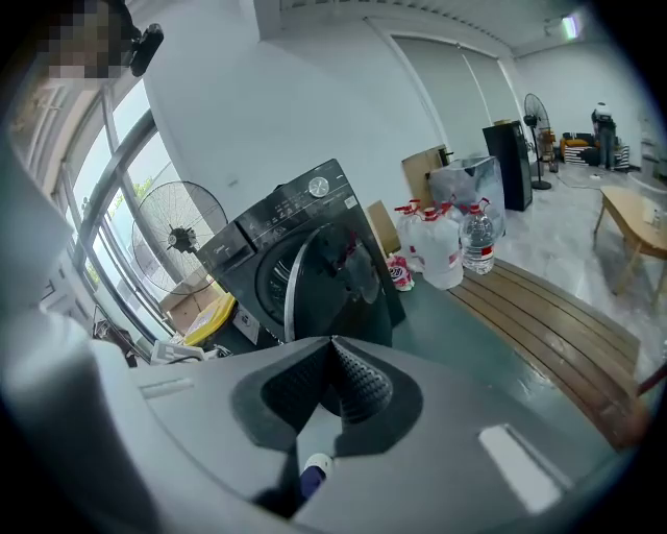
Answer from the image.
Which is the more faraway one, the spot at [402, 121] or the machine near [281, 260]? the spot at [402, 121]
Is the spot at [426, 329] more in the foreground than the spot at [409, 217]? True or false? true
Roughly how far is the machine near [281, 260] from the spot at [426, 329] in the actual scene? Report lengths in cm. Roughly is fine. 76 cm
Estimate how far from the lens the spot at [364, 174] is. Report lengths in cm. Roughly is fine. 121 cm
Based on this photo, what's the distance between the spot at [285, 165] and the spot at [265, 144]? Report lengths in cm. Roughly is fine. 23 cm
